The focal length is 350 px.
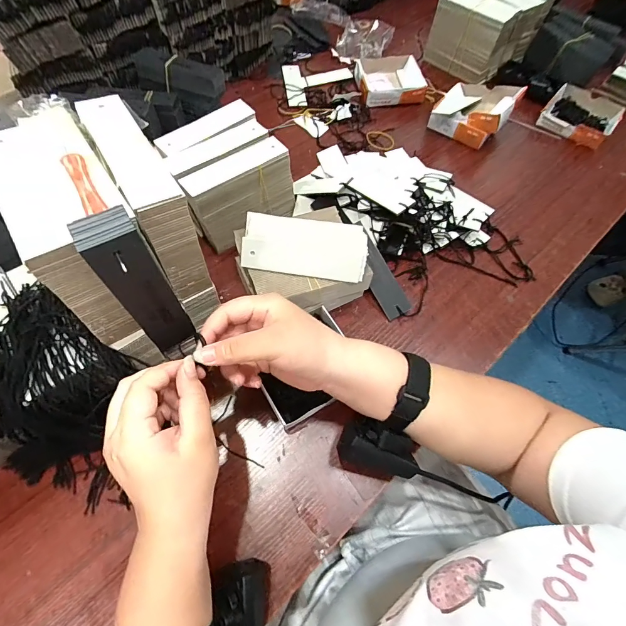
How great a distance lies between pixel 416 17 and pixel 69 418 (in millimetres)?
1072

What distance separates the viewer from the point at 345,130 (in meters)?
0.614

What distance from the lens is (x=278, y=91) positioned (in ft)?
2.162

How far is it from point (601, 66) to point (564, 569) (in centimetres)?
91.6

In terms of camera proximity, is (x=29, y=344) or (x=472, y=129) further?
(x=472, y=129)

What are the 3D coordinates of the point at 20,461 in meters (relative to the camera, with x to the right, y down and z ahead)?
(-0.280, 0.143, 0.339)

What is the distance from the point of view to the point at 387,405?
30.6cm

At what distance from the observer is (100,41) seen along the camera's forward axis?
503mm

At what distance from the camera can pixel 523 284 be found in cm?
46.8

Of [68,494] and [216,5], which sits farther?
[216,5]

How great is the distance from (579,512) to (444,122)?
1.940 feet

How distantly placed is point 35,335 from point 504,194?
640 mm

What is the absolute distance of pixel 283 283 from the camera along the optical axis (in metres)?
0.377

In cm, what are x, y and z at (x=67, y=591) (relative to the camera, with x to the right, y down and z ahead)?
(-20.6, 23.3, 29.7)

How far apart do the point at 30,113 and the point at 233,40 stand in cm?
49.4

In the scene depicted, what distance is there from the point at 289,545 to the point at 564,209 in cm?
59.1

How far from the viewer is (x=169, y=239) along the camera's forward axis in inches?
10.07

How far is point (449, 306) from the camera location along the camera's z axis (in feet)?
1.487

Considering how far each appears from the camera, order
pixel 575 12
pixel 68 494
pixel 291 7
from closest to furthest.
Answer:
1. pixel 68 494
2. pixel 291 7
3. pixel 575 12

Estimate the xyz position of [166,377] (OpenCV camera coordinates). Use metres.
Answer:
(-0.106, 0.047, 0.256)

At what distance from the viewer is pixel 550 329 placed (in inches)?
50.49

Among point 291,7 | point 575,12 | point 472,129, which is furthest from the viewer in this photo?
point 575,12

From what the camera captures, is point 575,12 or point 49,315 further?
point 575,12
